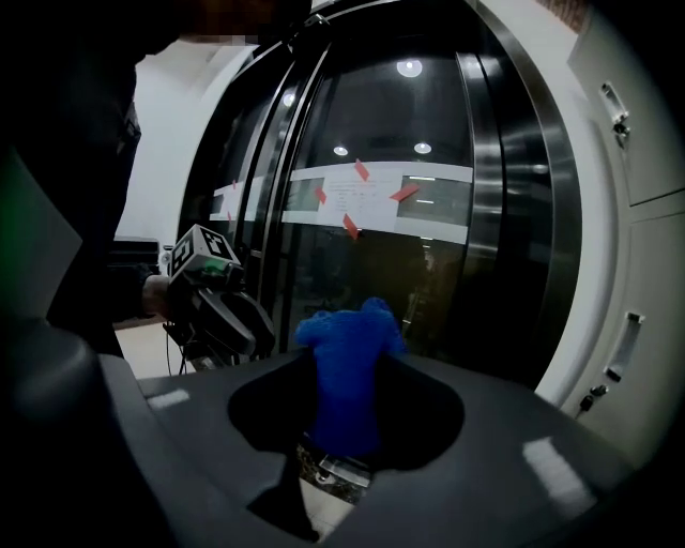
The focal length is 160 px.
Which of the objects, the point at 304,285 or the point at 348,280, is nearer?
the point at 348,280

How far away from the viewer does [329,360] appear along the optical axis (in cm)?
8.1

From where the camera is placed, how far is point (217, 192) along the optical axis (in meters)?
0.968

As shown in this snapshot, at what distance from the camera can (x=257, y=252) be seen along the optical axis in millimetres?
610

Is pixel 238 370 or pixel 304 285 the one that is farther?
pixel 304 285

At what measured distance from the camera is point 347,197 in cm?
51.9

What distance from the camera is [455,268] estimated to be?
38.7 cm

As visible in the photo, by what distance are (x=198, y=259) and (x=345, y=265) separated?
16.27 inches

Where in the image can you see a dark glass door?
[451, 268]

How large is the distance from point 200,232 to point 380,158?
0.531m

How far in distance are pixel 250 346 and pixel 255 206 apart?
2.455 feet

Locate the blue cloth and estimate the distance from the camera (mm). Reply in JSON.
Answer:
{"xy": [350, 332], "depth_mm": 86}

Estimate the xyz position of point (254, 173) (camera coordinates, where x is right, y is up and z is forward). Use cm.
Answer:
(-43.2, 47.4, 65.9)

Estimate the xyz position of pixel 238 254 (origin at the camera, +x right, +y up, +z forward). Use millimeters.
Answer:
(-478, 79, 660)

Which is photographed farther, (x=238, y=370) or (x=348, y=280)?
(x=348, y=280)

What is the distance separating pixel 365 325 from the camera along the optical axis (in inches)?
3.53

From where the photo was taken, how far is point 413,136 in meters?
0.408

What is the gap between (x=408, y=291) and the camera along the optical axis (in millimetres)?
447

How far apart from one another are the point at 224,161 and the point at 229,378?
1.549 meters
